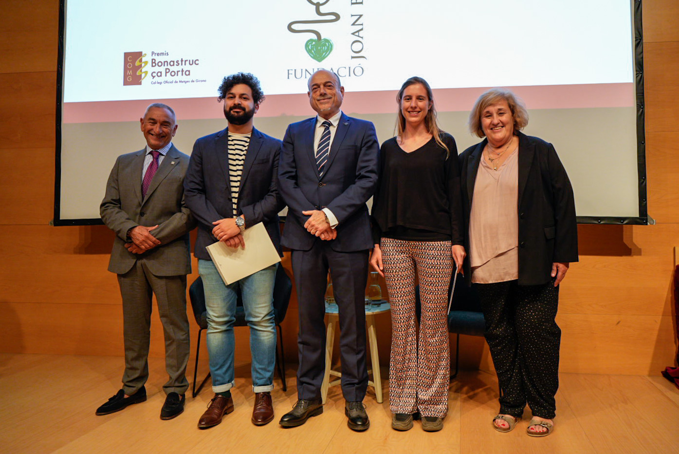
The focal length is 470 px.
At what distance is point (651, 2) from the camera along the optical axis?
3.00 m

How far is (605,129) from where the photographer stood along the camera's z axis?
2.85 metres

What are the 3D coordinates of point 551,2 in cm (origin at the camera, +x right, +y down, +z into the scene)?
(132, -139, 290)

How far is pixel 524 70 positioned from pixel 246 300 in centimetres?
219

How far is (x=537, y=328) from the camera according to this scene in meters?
2.15

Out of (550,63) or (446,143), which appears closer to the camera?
(446,143)

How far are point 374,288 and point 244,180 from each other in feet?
3.59

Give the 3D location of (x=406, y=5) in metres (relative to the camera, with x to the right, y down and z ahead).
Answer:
(0.43, -1.43, 3.02)

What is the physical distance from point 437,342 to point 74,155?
111 inches

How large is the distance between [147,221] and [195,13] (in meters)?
1.58

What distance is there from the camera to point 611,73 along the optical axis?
2.85 m

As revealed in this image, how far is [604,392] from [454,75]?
2.11 meters

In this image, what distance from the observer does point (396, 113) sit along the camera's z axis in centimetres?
302

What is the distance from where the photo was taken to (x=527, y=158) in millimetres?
2150

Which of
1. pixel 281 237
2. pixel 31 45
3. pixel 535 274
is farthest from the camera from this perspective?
pixel 31 45

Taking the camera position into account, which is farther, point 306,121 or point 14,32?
point 14,32

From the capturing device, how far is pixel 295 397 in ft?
8.86

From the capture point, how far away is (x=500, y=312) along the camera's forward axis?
2.23 metres

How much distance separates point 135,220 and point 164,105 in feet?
2.21

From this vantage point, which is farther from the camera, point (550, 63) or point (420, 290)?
point (550, 63)

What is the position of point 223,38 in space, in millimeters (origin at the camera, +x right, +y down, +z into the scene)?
(-783, -1275, 3160)

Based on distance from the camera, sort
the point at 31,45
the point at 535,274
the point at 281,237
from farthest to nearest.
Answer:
the point at 31,45, the point at 281,237, the point at 535,274

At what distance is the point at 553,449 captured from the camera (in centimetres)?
201
